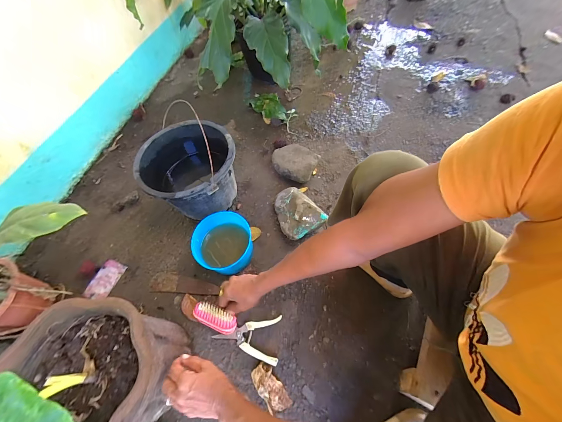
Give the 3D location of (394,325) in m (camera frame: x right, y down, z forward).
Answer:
(0.294, 0.296, 0.629)

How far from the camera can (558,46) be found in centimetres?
114.8

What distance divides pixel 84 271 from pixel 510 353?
92.9cm

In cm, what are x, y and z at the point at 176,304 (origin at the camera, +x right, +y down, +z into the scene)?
(-29.3, 26.5, 68.3)

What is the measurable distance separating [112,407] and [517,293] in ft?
1.86

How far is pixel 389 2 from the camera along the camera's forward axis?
1405mm

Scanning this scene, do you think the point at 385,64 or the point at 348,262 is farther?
the point at 385,64

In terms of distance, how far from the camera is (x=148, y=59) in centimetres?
109.1

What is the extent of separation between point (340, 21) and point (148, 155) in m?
0.60

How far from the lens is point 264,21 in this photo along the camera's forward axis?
812 mm

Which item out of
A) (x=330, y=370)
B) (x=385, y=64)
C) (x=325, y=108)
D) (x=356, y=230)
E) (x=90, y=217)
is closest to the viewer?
(x=356, y=230)

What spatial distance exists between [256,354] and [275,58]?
2.756 ft

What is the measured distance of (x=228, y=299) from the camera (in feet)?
1.75

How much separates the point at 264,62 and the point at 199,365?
812mm

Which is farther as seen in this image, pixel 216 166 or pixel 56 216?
pixel 216 166

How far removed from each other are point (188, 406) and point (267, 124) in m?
0.93

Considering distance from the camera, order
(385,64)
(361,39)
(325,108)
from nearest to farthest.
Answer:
(325,108) < (385,64) < (361,39)

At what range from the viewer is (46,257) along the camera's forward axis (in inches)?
30.50

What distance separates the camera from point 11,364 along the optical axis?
39.0 cm

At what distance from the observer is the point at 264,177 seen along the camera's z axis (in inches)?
34.60

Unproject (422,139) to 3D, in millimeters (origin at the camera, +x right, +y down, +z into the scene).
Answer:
(542, -272, 925)

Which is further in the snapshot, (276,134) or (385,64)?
(385,64)

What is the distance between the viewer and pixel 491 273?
272 millimetres
